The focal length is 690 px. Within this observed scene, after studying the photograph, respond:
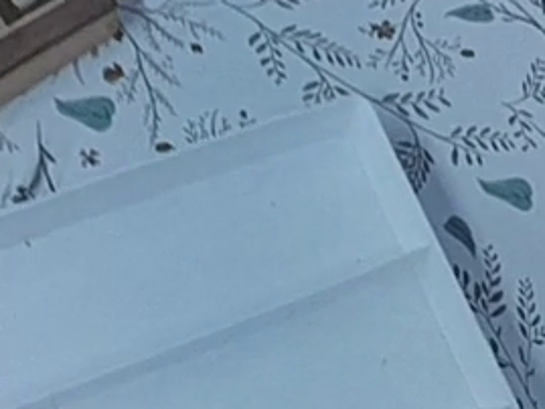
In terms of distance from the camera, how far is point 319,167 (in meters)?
0.343

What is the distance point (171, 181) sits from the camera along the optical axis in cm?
32.3

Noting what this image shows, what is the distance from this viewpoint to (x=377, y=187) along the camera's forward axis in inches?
13.27

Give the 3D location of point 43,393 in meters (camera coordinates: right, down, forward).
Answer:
(-0.104, 0.082, 0.289)

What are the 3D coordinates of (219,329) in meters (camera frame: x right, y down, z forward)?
(-0.024, 0.055, 0.306)

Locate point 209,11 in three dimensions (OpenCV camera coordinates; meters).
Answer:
(-0.037, -0.107, 0.377)

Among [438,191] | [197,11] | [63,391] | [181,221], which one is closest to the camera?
[63,391]

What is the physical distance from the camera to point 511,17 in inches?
15.61

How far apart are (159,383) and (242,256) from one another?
7.1 centimetres

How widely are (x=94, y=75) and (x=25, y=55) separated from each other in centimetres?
4.1

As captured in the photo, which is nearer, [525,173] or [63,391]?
[63,391]

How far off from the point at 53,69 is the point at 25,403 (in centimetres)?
16.9

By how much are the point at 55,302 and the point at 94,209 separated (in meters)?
0.046

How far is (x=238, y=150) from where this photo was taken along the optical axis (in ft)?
1.076

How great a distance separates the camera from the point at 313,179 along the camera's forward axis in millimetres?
341

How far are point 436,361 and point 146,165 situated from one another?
0.161 m

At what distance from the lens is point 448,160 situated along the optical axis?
1.162 feet

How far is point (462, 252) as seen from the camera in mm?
336

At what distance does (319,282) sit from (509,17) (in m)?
0.209

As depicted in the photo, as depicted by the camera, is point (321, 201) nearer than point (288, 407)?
No

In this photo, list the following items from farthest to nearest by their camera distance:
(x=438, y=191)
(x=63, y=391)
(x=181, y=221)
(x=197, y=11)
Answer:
(x=197, y=11)
(x=438, y=191)
(x=181, y=221)
(x=63, y=391)

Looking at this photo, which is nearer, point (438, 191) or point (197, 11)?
point (438, 191)

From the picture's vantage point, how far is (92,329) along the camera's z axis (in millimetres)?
306
